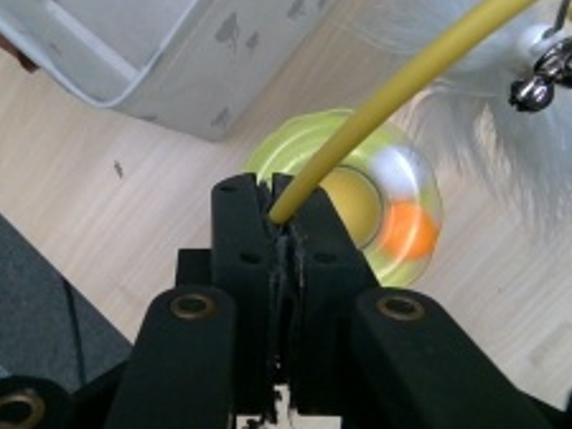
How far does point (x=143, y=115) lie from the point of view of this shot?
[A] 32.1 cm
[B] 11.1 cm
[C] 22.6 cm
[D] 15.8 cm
A
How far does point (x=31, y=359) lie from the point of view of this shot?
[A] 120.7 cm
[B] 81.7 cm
A
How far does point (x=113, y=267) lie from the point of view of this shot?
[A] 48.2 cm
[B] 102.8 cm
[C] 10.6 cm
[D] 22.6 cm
A
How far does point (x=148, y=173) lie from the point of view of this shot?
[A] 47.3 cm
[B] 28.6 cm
A
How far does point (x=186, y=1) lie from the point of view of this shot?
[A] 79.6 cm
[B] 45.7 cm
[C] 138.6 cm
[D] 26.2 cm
B
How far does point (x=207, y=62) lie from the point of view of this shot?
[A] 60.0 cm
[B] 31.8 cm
B
